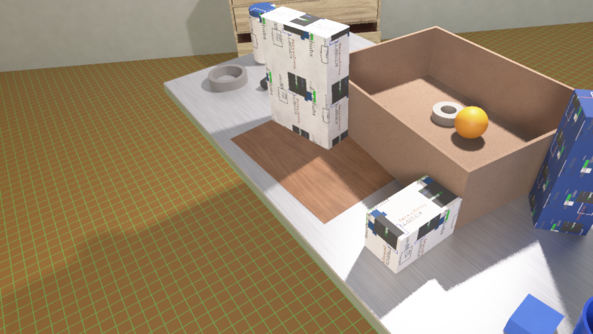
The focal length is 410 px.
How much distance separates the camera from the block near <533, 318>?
The camera is 486 millimeters from the block near <533, 318>.
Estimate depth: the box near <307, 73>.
About 727 millimeters from the camera.
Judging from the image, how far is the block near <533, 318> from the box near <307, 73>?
497 millimeters or so.
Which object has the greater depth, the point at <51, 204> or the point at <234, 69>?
The farther one is the point at <51, 204>.
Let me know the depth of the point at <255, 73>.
Around 1064 millimeters.
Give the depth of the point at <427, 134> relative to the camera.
Close to 811 millimeters.
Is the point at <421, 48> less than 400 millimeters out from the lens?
No.
